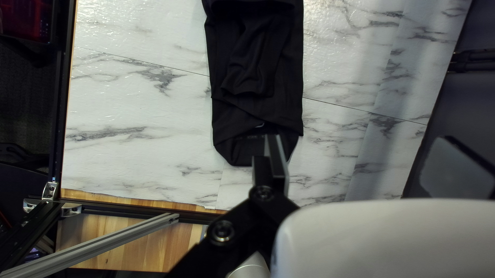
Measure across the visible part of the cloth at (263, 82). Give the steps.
Physical size ≈ 18.7 cm
Endpoints: (210, 82), (302, 82)
Size in the image = 302 - 210 = 92 px
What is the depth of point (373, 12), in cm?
56.0
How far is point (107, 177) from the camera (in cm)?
53.9
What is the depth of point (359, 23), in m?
0.560
